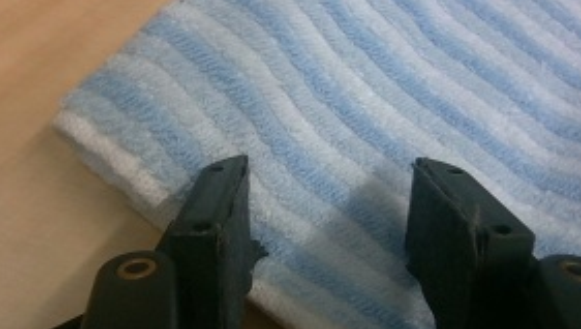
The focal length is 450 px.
The point at <201, 141> is at a depth of 10.7 centimeters.
The photo places the towel at <431, 77> at a depth of 14.5 centimeters.
Between the point at <296, 183> and the point at <451, 116>, the lens is nearest to the point at <296, 183>.
Measured point to point, the point at <451, 116> and the towel at <431, 77> are 1.5 centimeters apart.
Of the two, the point at <83, 11> and the point at <251, 282>, the one nearest the camera is the point at <251, 282>.
In camera coordinates, the point at <385, 54> has a depth of 14.2 centimeters.
distance from the point at <385, 54> to the point at <83, 11> is roughly 10.4 centimeters
The point at <476, 278> sits 7.2 centimeters from the camera.
